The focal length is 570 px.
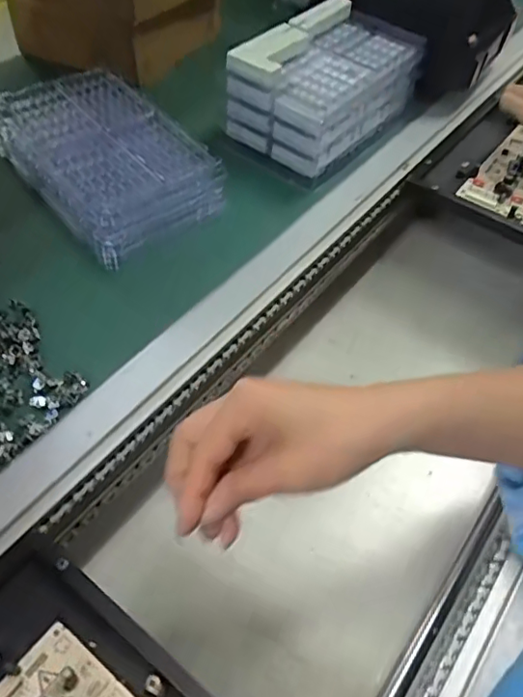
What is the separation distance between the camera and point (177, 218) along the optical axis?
20.06 inches

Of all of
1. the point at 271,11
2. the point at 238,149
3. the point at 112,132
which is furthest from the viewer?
the point at 271,11

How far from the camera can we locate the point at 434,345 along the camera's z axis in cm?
57.6

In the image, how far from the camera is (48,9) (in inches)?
24.41

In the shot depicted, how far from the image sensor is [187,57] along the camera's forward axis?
0.687 meters

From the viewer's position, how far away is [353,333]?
1.903ft

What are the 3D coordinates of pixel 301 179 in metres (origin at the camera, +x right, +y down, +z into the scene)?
(0.040, -0.170, 0.574)

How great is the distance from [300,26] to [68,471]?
492 mm

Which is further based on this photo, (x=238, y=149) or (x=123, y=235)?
(x=238, y=149)

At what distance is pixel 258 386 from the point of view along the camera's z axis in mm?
308

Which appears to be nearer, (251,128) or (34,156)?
(34,156)

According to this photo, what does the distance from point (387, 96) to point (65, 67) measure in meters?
0.373

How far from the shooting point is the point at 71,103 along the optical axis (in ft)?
1.827

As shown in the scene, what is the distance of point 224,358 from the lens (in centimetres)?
45.5

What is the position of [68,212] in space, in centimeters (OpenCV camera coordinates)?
(-16.9, -11.9, 50.0)

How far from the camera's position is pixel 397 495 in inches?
19.56

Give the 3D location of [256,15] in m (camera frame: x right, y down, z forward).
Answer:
(-0.008, -0.490, 0.839)

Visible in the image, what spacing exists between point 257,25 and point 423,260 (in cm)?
46.5

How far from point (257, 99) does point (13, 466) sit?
395 millimetres

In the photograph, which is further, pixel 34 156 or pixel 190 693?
pixel 34 156

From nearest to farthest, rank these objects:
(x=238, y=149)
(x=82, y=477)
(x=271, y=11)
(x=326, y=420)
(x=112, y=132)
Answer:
(x=326, y=420) < (x=82, y=477) < (x=112, y=132) < (x=238, y=149) < (x=271, y=11)

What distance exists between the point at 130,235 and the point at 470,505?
37.0cm

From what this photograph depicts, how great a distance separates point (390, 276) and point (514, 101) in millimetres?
223
